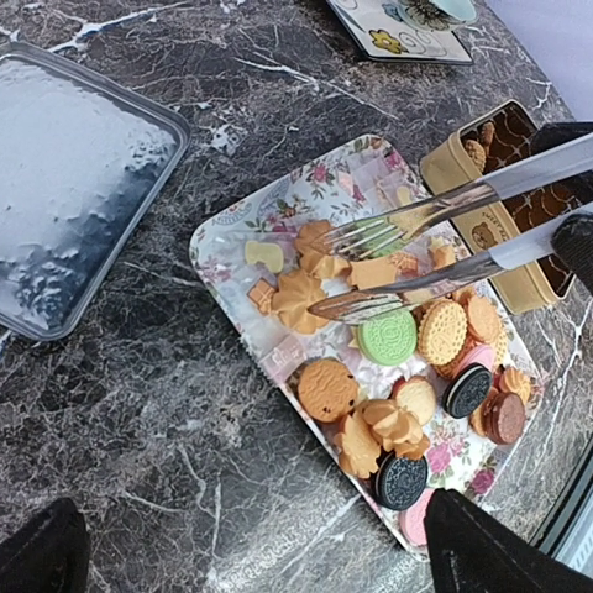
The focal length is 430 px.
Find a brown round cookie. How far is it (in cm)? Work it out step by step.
Pixel: (326, 388)
Edge pixels: (310, 365), (343, 414)
Size in pixels = sqrt((343 - 310)^2 + (414 - 365)^2) = 59 px
Physical size: about 3.8 cm
Depth = focal length * physical size / size in pixels = 430 * 3.8 / 59 = 27.7 cm
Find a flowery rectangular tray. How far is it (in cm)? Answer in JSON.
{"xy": [362, 178], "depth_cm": 32.6}
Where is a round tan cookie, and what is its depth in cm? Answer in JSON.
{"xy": [441, 330], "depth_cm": 27.5}
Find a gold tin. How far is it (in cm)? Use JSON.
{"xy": [538, 284], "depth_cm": 31.6}
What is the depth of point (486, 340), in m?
0.30
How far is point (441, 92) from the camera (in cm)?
42.2
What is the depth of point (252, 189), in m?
0.30
